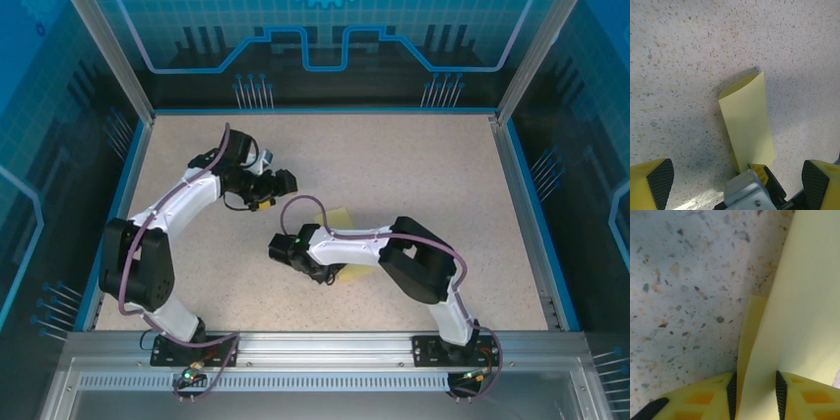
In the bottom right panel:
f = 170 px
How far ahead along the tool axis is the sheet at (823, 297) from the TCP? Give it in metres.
Roughly 0.027 m ahead of the tips.
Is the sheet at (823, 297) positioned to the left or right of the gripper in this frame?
Confirmed: right.
